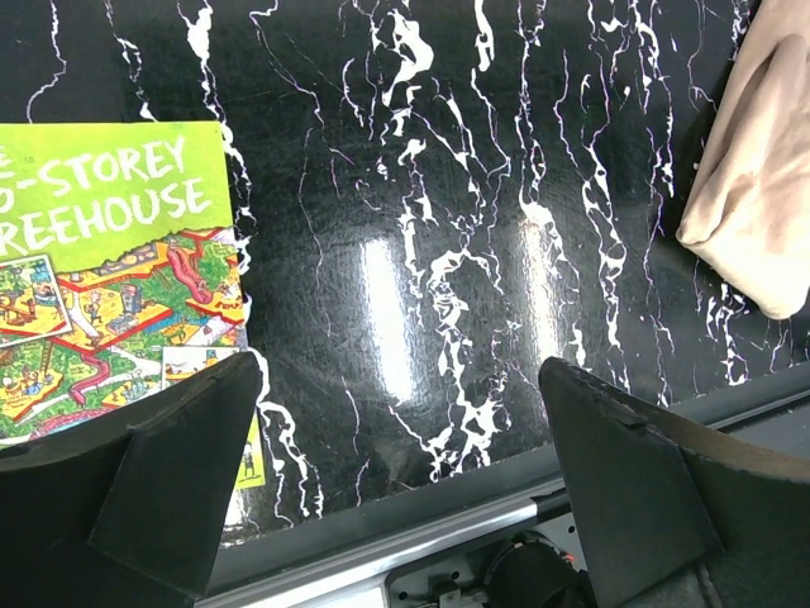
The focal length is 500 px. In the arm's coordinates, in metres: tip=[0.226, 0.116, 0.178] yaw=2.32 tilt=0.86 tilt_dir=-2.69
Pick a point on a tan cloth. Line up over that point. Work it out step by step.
Tan cloth: at (747, 215)
Where the gripper would land: (315, 325)
Error right in the image: about 0.327 m
Error up in the image: about 0.082 m
Image right, in the arm's axes = (cos(yaw), sin(yaw)) = (cos(2.32), sin(2.32)) = (-0.681, 0.732)
Image up, in the arm's axes = (-sin(yaw), cos(yaw)) = (-0.732, -0.681)
Move = error right * image right + error up * image up = 0.327 * (-0.681, 0.732) + 0.082 * (-0.732, -0.681) = (-0.283, 0.184) m
Goal = tip + move = (0.226, 0.116) + (-0.283, 0.184) = (-0.057, 0.300) m
Distance to move = sqrt((-0.283)^2 + 0.184^2) = 0.338 m
Lined up already (within 0.02 m)? 0.338 >= 0.02, so no
